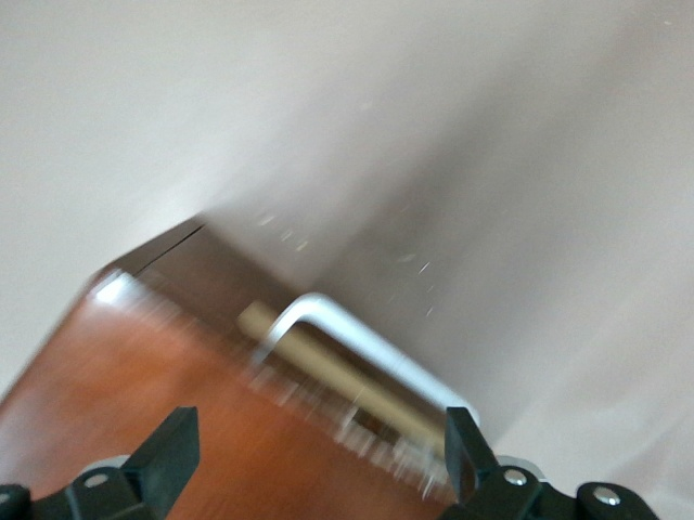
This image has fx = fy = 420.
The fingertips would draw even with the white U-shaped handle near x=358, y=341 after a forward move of 4.2 in.
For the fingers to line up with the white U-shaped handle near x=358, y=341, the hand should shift 0.6 in to the right.
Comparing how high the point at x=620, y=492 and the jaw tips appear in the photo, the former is lower.
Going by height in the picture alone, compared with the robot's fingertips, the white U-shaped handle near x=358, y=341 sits higher.
